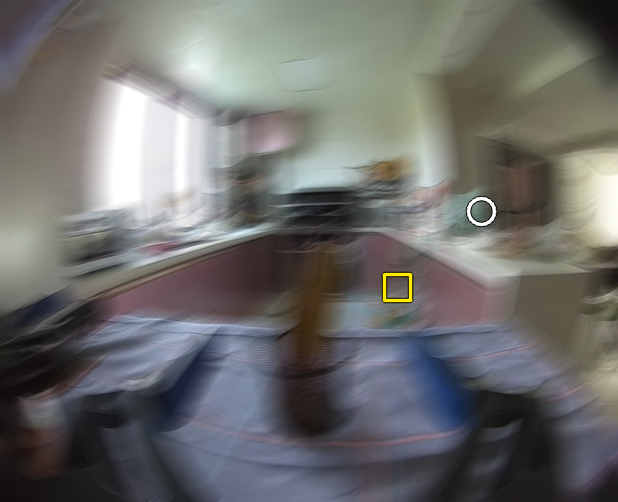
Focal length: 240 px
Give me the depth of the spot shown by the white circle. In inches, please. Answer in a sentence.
The spot shown by the white circle appears at a camera distance of 49.3 inches.

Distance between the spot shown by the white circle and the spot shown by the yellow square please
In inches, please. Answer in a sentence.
As the crow flies, the spot shown by the white circle to the spot shown by the yellow square is 44.7 inches.

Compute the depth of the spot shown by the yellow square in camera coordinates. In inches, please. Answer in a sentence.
The depth of the spot shown by the yellow square is 86.1 inches.

